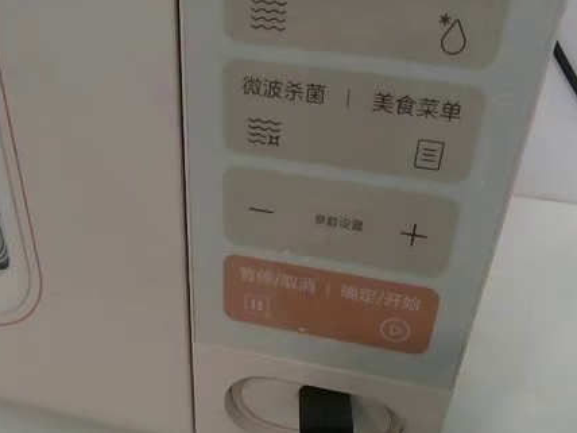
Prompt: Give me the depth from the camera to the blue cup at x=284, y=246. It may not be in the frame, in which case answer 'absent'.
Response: absent

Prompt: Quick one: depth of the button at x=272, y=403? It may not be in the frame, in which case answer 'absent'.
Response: Approximately 17.0 cm

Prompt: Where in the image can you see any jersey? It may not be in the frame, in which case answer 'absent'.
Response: absent

